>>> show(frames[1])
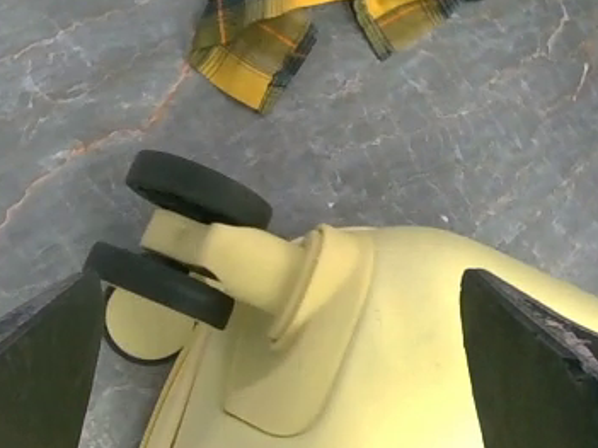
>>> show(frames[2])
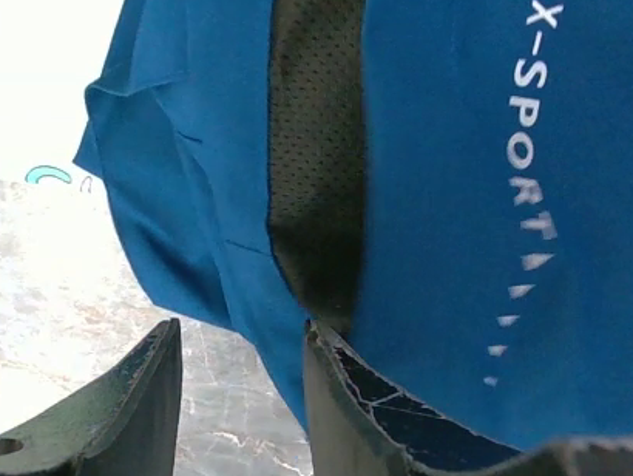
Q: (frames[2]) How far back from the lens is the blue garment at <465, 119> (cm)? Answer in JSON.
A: {"answer_cm": 15.2}
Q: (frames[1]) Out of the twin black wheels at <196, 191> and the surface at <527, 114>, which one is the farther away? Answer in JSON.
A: {"answer": "surface at <527, 114>"}
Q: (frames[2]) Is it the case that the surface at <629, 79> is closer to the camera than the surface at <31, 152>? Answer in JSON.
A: {"answer": true}
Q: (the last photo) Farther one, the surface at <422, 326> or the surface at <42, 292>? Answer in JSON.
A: {"answer": "surface at <42, 292>"}
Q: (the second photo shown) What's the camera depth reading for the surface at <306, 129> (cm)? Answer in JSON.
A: {"answer_cm": 15.7}
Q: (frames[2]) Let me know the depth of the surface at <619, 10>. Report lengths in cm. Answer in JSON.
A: {"answer_cm": 14.2}
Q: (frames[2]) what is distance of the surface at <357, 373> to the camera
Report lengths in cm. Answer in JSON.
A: {"answer_cm": 10.7}
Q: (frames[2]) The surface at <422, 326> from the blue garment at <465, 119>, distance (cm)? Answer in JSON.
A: {"answer_cm": 5.3}
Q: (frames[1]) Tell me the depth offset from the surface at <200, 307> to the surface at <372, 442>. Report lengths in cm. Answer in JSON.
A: {"answer_cm": -2.9}
